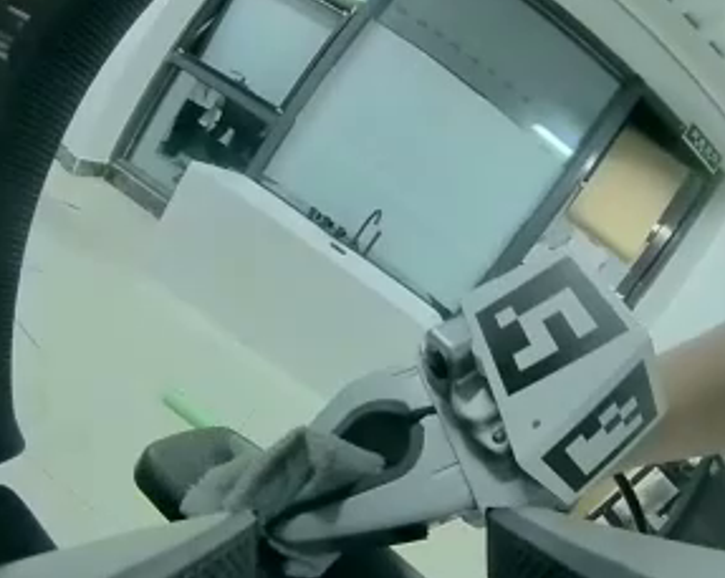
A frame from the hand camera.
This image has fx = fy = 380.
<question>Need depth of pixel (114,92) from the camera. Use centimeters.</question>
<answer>about 207 cm</answer>
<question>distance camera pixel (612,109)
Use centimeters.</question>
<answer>about 222 cm</answer>
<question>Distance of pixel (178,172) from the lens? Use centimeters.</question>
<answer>about 252 cm</answer>
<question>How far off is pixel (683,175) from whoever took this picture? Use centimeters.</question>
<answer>about 224 cm</answer>
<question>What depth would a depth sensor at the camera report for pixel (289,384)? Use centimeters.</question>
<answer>about 170 cm</answer>
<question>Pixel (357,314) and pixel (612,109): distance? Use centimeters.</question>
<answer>about 224 cm</answer>
